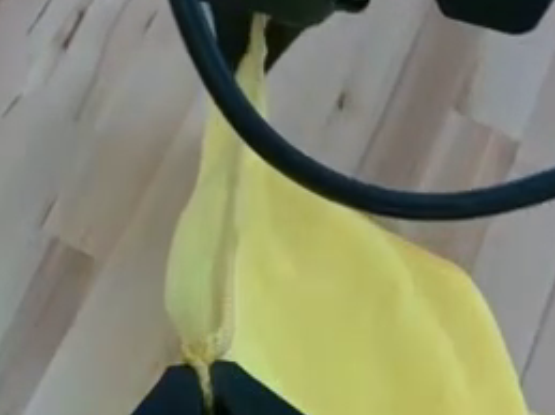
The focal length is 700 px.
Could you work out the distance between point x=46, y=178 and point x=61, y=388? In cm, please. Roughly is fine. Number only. 11
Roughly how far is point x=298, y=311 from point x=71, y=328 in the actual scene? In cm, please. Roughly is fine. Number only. 11
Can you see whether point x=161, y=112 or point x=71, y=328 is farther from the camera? point x=161, y=112
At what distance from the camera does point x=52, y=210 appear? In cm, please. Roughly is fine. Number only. 35
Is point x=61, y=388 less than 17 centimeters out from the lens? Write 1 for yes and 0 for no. 0
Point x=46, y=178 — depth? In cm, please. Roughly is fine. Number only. 35
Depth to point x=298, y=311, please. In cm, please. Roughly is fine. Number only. 36
